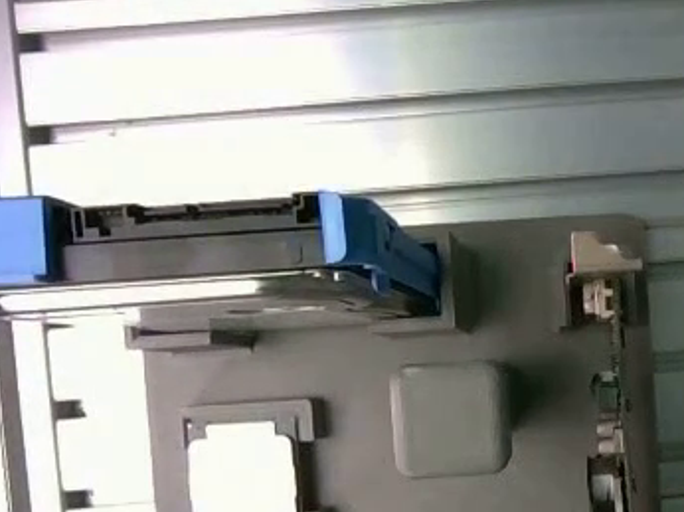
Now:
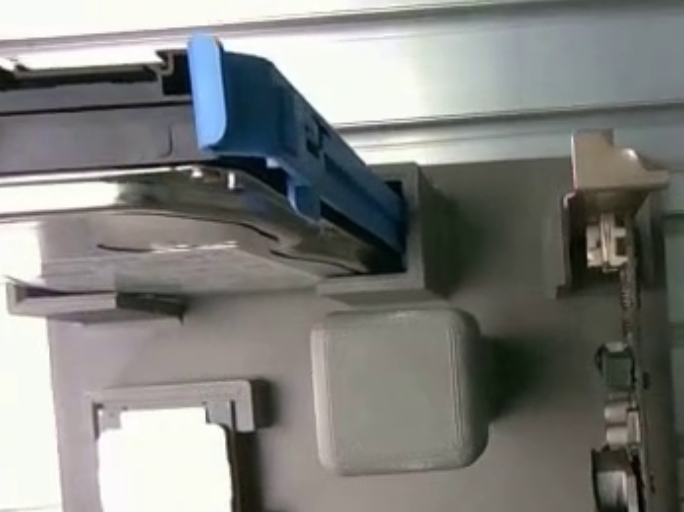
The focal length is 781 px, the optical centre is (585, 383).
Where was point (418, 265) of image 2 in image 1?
[449, 310]
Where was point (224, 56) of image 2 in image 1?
[343, 201]
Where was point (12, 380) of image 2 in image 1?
[111, 398]
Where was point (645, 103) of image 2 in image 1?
[632, 171]
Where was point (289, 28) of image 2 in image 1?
[340, 109]
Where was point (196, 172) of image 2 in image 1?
[316, 274]
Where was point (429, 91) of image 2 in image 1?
[455, 162]
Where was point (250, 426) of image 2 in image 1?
[310, 436]
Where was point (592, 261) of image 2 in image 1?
[587, 310]
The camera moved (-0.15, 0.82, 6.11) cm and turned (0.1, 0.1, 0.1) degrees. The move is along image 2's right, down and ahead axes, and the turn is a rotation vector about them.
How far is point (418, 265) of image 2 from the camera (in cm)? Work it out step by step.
Match in image 1: (449, 310)
Lens distortion: small
With the camera's turn undone = (449, 310) rotated by (-0.1, -0.1, -0.1) degrees = (447, 312)
Parallax in y = 312 − 265 = 47 px
Pixels from centre = 312 − 383 = -71 px
Depth = (focal length × move down − pixels from centre × move ahead) / parallax = (781 × 0.82 − (-71) × 6.11) / 47 = (640.42 − (-433.81)) / 47 = 1074.23 / 47 = 22.9 cm
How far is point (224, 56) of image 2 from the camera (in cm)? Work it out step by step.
Match in image 1: (343, 201)
Lens distortion: small
With the camera's turn undone = (343, 201) rotated by (-0.1, -0.1, -0.1) degrees = (341, 203)
Parallax in y = 203 − 56 = 147 px
Pixels from centre = 203 − 383 = -180 px
Depth = (focal length × move down − pixels from centre × move ahead) / parallax = (781 × 0.82 − (-180) × 6.11) / 147 = (640.42 − (-1099.8)) / 147 = 1740.22 / 147 = 11.8 cm
